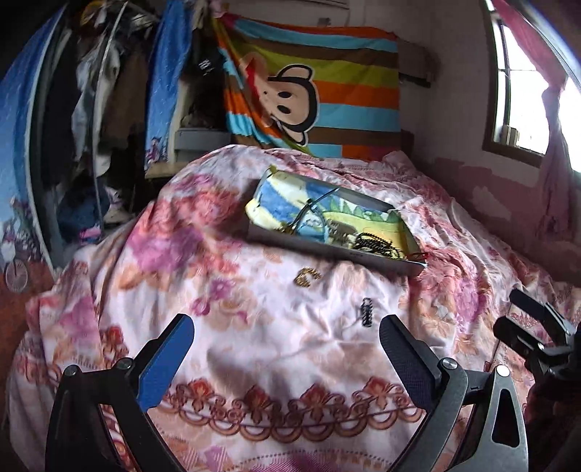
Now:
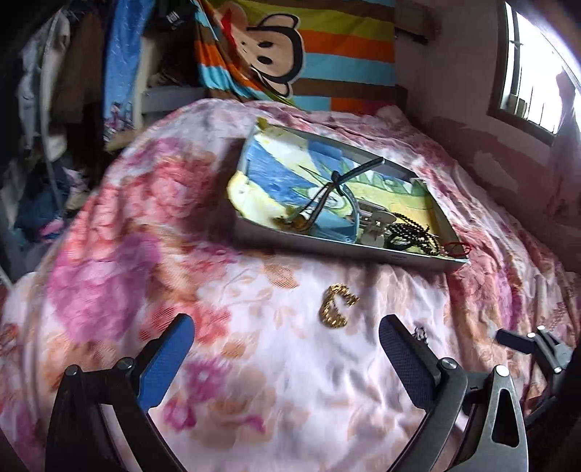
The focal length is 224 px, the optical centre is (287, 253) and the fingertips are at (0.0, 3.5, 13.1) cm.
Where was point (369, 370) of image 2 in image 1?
[320, 310]
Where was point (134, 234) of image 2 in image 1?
[185, 227]
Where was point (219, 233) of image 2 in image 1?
[238, 235]
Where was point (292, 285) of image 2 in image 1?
[279, 261]
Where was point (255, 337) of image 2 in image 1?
[252, 279]
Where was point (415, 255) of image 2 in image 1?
[369, 254]
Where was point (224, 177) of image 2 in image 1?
[244, 202]
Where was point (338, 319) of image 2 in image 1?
[305, 283]
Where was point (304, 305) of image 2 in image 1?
[284, 273]
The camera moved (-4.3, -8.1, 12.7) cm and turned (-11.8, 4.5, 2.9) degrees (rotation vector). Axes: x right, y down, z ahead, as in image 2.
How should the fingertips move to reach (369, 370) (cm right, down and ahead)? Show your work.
Match in image 1: (320, 310)
Lens distortion: too large to triangulate
Estimated depth ≈ 15.4 cm
Right of the camera ≈ 6.6 cm
Down from the camera ≈ 9.5 cm
From the fingertips = (right, down, depth) − fingertips = (6.6, 9.5, 15.4) − (0.0, 3.5, 13.1) = (6.6, 6.0, 2.3) cm
Between the fingers? no
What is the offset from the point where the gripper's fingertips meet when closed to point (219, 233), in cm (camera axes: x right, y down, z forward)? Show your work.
Match in image 1: (238, 235)
Lens distortion: small
Corrected for the turn = (238, 235) rotated by (11.8, -4.5, -2.9) degrees = (215, 189)
Shift in y = 189 − 233 = -44 px
Pixels from centre = 189 − 253 = -64 px
Depth = (focal length × move down − pixels from centre × move ahead) ÷ shift = (224 × (-8.1) − (-64) × 12.7) ÷ (-44) = (-1814.4 − (-812.8)) ÷ (-44) = -1001.6 ÷ (-44) = 22.8 cm
Right of the camera ≈ -7.1 cm
Down from the camera ≈ -2.0 cm
From the fingertips = (right, down, depth) − fingertips = (-7.1, -2.0, 22.8) − (0.0, 3.5, 13.1) = (-7.1, -5.5, 9.7) cm
Between the fingers? no
